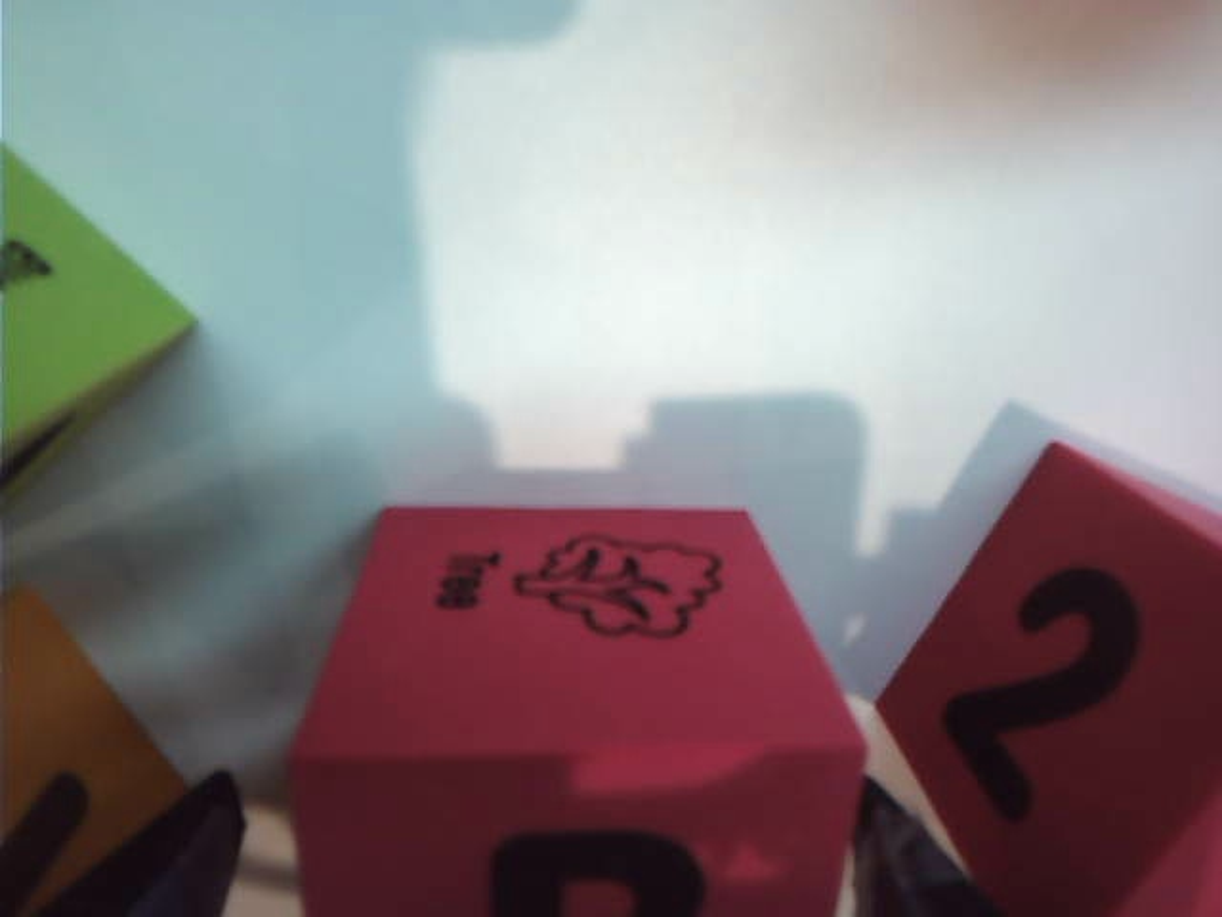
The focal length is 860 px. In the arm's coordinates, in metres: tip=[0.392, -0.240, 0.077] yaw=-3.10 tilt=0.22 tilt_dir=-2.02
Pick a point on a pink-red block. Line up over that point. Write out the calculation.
Pink-red block: at (579, 715)
Where the gripper would land: (542, 808)
Gap right in the image ≈ 0.003 m
Gap up in the image ≈ 0.020 m
Image right, in the arm's axes = (cos(yaw), sin(yaw)) = (cos(-3.10), sin(-3.10)) = (-0.999, -0.042)
Image up, in the arm's axes = (-sin(yaw), cos(yaw)) = (0.042, -0.999)
Move = gap right × image right + gap up × image up = 0.003 × (-0.999, -0.042) + 0.020 × (0.042, -0.999) = (-0.002, -0.020) m
New position = tip + move = (0.392, -0.240) + (-0.002, -0.020) = (0.390, -0.260) m
Length of the move = √((-0.002)² + (-0.020)²) = 0.02010 m
Lined up before moving (within 0.02 m)? 0.02010 ≥ 0.02, so no
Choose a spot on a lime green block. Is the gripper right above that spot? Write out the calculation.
Lime green block: at (90, 319)
Where the gripper would land: (542, 808)
Gap right in the image ≈ -0.045 m
Gap up in the image ≈ 0.051 m
Image right, in the arm's axes = (cos(yaw), sin(yaw)) = (cos(-3.10), sin(-3.10)) = (-0.999, -0.042)
Image up, in the arm's axes = (-sin(yaw), cos(yaw)) = (0.042, -0.999)
Move = gap right × image right + gap up × image up = -0.045 × (-0.999, -0.042) + 0.051 × (0.042, -0.999) = (0.047, -0.049) m
New position = tip + move = (0.392, -0.240) + (0.047, -0.049) = (0.439, -0.289) m
Length of the move = √(0.047² + (-0.049)²) = 0.068 m
Lined up (within 0.02 m)? 0.068 ≥ 0.02, so no
